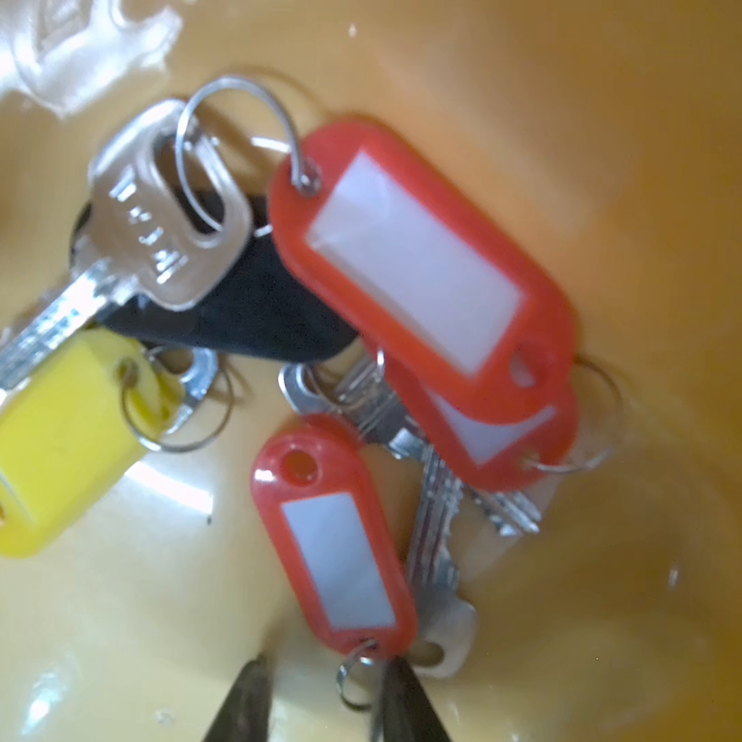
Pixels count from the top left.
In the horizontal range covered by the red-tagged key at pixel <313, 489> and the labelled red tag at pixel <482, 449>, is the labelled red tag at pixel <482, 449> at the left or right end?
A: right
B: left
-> A
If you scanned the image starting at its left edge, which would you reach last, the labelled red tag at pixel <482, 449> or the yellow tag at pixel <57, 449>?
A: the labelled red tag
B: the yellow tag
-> A
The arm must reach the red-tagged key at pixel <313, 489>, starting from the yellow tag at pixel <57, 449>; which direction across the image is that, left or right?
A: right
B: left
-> A
